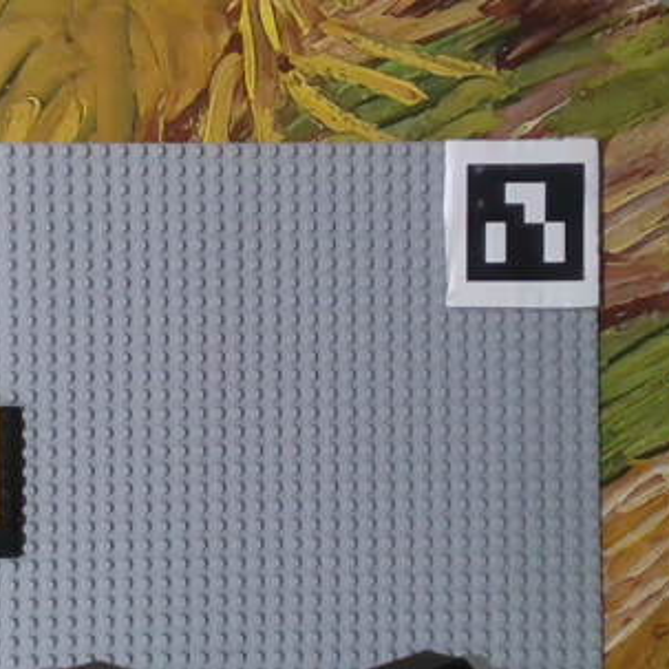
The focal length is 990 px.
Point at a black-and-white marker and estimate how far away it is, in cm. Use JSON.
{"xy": [522, 184], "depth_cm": 42.5}
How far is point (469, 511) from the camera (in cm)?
42.4
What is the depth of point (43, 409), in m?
0.422
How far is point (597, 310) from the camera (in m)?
0.426
